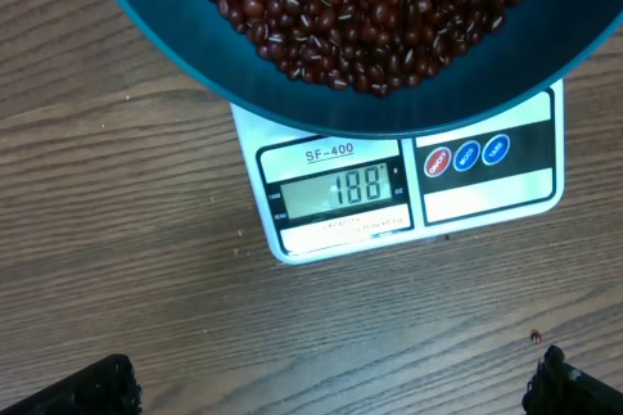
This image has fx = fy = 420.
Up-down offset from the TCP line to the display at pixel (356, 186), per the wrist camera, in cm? up: 0.2
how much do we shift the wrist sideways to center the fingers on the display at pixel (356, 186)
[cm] right: 0.7
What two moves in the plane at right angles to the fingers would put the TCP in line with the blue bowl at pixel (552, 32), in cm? right: 6.9; up: 7.1
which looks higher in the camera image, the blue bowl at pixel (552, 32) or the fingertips the blue bowl at pixel (552, 32)
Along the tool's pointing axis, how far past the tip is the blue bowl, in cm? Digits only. 7.8
